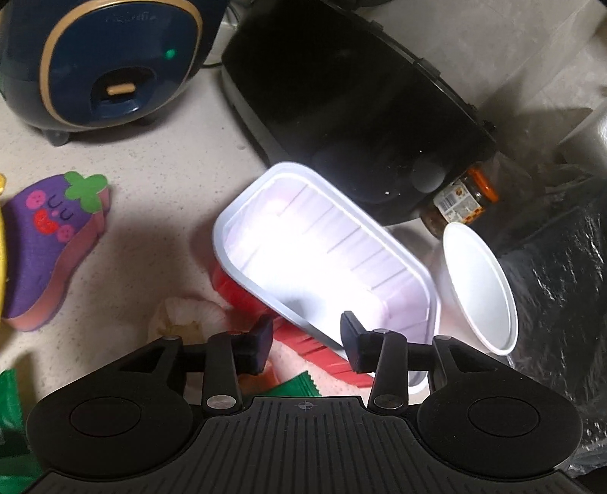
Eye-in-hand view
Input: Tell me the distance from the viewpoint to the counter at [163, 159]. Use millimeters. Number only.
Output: 198
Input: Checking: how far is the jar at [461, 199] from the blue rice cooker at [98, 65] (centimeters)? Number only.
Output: 41.5
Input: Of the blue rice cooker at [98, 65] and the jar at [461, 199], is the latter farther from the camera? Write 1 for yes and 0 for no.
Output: 1
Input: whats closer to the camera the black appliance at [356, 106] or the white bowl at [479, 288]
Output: black appliance
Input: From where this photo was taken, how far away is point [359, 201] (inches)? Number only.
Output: 9.1
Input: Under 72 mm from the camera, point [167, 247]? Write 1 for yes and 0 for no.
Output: 0
